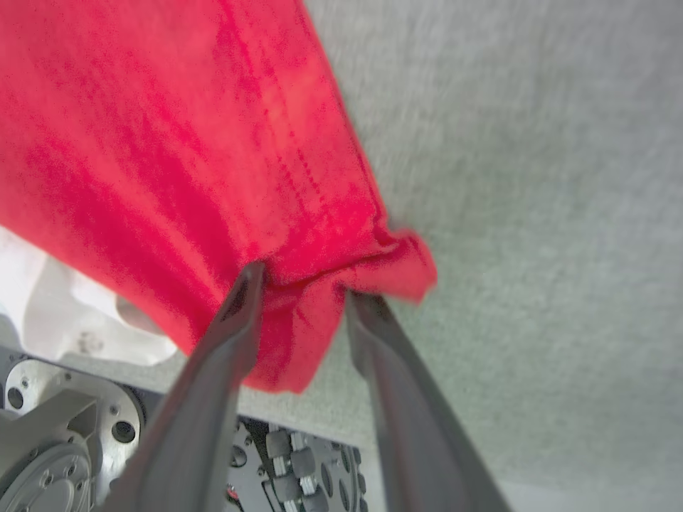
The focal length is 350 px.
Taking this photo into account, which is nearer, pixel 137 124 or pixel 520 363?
pixel 137 124

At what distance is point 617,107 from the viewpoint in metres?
0.094

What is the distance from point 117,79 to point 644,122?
145 millimetres

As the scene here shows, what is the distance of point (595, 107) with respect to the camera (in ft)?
0.308

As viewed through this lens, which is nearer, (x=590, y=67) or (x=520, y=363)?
(x=590, y=67)

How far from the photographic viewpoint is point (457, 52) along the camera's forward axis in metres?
0.092

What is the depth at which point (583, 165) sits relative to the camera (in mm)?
99

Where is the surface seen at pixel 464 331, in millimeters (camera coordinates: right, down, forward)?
(39, 24, 117)

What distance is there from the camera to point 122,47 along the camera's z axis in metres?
0.093

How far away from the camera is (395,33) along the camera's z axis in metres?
0.091

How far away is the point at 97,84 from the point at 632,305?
17.3cm

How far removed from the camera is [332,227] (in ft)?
0.349

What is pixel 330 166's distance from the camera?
10.4cm

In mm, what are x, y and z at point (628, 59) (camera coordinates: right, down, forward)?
(71, -49, 91)

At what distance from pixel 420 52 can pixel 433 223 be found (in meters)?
0.047

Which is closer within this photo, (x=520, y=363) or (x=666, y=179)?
(x=666, y=179)

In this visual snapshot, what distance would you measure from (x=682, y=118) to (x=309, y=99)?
0.312ft

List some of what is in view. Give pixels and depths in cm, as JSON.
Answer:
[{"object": "garment", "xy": [130, 143], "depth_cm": 10.2}]
